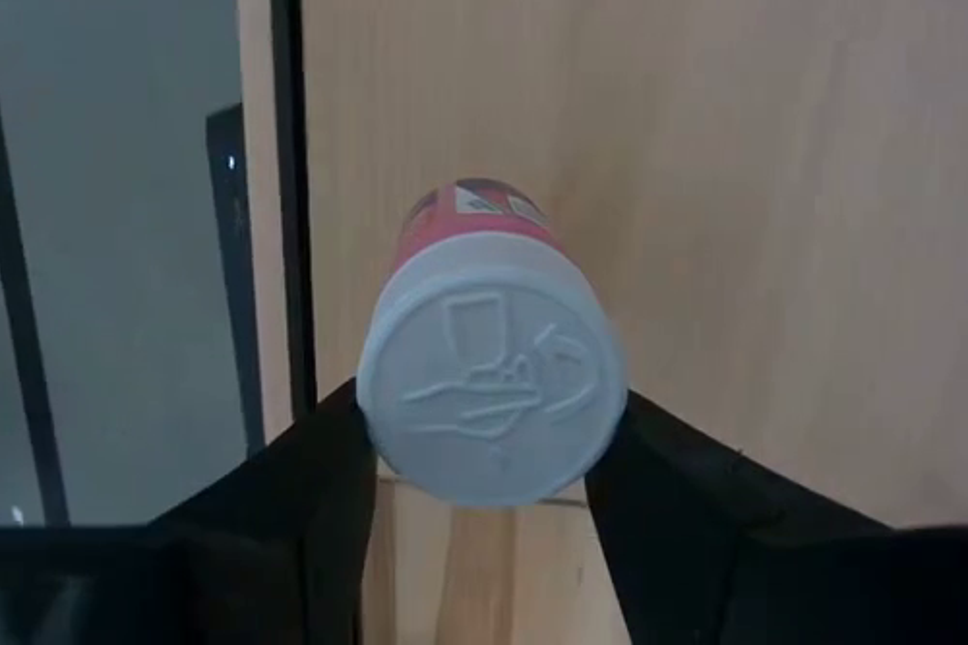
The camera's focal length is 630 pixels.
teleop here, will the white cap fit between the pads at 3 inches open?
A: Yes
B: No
A
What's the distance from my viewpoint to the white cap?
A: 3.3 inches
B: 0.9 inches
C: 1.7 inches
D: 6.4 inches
A
